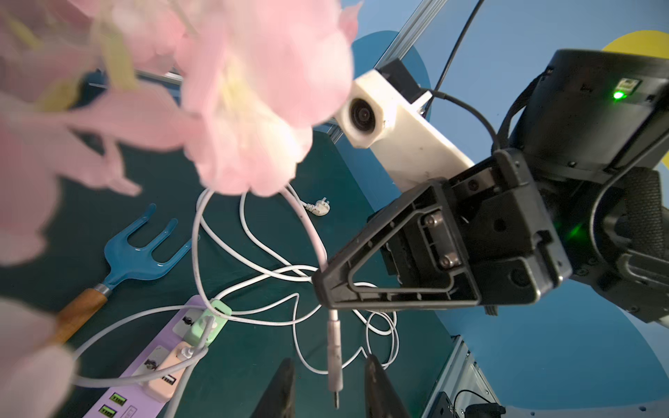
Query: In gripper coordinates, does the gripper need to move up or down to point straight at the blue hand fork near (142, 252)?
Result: down
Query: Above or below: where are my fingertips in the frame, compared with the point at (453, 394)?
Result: above
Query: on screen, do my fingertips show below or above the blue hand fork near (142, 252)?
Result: below
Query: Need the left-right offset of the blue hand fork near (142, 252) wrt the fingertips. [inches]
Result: left: 9.1 in
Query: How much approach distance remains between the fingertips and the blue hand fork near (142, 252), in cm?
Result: 18.3 cm
